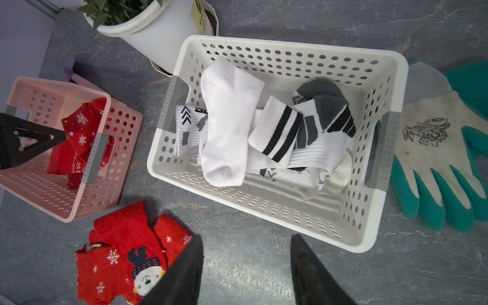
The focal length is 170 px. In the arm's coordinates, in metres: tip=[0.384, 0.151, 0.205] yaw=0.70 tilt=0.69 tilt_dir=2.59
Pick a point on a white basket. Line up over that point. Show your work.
White basket: at (290, 219)
Spot straight below the gripper: (269, 212)
Gap right in the image ≈ 0.023 m
Gap up in the image ≈ -0.008 m
Image right, in the arm's axes = (cos(yaw), sin(yaw)) = (cos(0.70), sin(0.70)) = (0.765, 0.644)
Image up, in the arm's axes = (-sin(yaw), cos(yaw)) = (-0.644, 0.765)
Move = gap right * image right + gap up * image up = 0.023 * (0.765, 0.644) + (-0.008) * (-0.644, 0.765) = (0.023, 0.009) m
Goal = tip + move = (0.384, 0.151) + (0.023, 0.009) = (0.407, 0.160) m
Distance to move = sqrt(0.023^2 + 0.009^2) = 0.025 m
Lined up to begin with (within 0.02 m)? 0.025 >= 0.02, so no
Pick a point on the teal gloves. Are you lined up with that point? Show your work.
Teal gloves: at (435, 147)
Spot straight below the gripper: (269, 212)
Gap right in the image ≈ 0.202 m
Gap up in the image ≈ 0.074 m
Image right, in the arm's axes = (cos(yaw), sin(yaw)) = (cos(0.70), sin(0.70)) = (0.765, 0.644)
Image up, in the arm's axes = (-sin(yaw), cos(yaw)) = (-0.644, 0.765)
Move = gap right * image right + gap up * image up = 0.202 * (0.765, 0.644) + 0.074 * (-0.644, 0.765) = (0.107, 0.187) m
Goal = tip + move = (0.384, 0.151) + (0.107, 0.187) = (0.491, 0.338) m
Distance to move = sqrt(0.107^2 + 0.187^2) = 0.215 m
Lined up (within 0.02 m)? 0.215 >= 0.02, so no
